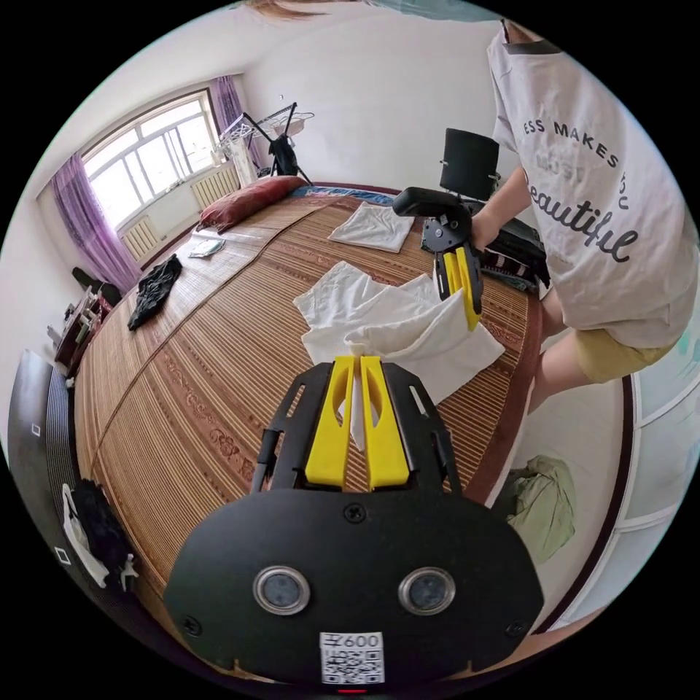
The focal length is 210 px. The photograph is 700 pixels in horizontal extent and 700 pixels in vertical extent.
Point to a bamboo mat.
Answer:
[204,350]

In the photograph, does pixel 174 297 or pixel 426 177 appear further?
pixel 426 177

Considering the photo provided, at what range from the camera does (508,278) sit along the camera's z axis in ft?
2.052

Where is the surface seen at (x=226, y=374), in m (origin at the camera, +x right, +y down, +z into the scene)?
(-0.386, 0.056, 0.552)

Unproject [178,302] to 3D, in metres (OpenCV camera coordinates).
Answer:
(-0.835, -0.255, 0.744)

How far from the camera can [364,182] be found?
8.622 ft

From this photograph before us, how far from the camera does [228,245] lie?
913 millimetres

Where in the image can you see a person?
(598, 197)

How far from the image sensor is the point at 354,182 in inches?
106.81

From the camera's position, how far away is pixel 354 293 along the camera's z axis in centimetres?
65.2

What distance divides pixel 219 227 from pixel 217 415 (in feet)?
3.943

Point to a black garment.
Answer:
(150, 295)

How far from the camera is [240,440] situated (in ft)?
1.503

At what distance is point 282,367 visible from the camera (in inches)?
21.91

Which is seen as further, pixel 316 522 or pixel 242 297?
pixel 242 297

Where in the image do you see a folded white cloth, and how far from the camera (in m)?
[372, 226], 0.841 m

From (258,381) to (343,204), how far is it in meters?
1.041

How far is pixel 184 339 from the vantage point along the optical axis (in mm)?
628

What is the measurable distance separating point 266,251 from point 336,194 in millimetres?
671

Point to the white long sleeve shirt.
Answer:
(394, 328)

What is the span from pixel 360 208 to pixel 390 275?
0.544 m

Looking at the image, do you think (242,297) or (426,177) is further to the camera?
(426,177)
